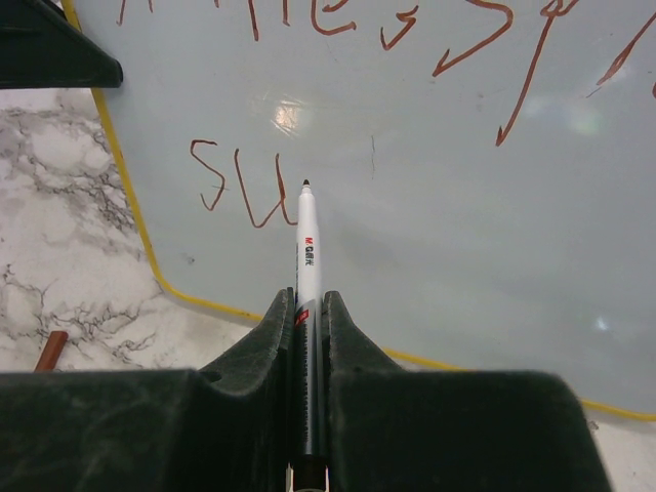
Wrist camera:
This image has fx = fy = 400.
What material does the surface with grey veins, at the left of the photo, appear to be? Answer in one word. Marble
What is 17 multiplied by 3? It's 51
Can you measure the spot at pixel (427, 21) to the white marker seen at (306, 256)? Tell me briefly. Roughly 10.2 centimetres.
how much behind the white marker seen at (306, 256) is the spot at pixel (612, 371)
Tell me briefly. 7.6 centimetres farther.
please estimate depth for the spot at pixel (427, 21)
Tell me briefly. Depth: 15.4 centimetres.
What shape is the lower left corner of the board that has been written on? The corner is rounded.
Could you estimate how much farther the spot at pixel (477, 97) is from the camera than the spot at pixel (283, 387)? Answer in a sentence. The gap is 8.1 centimetres.
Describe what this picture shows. A black gripper holds a white pen against a pale board with a yellow edge and reddish-brown handwriting, which lies on a marble-patterned surface.
